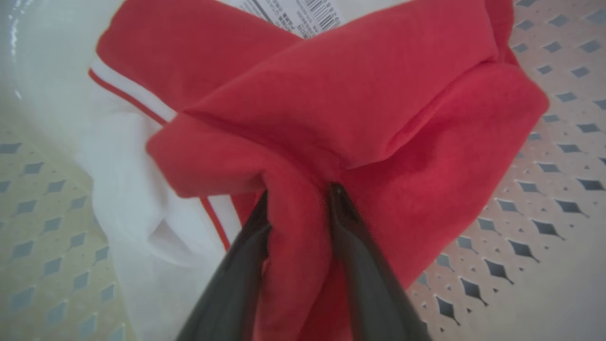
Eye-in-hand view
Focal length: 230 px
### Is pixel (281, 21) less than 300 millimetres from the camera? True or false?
true

